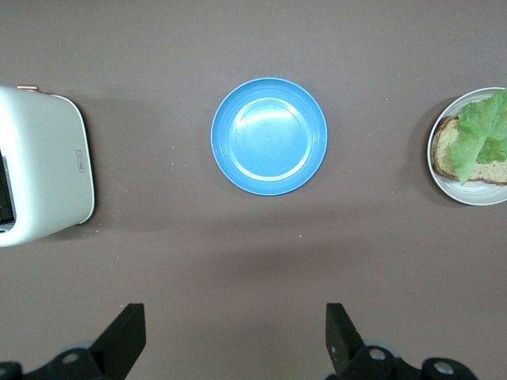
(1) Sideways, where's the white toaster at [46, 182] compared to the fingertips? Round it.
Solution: 29 centimetres to the left
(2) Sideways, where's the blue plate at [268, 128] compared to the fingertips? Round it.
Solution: 3 centimetres to the right
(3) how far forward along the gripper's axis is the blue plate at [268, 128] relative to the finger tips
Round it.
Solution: approximately 39 centimetres
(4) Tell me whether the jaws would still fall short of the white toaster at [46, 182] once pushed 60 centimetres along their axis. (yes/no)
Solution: no
